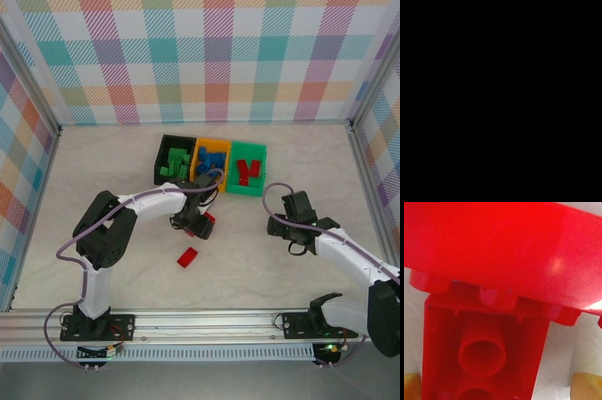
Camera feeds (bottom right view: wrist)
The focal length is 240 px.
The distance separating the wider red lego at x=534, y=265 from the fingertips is 2.5 inches.
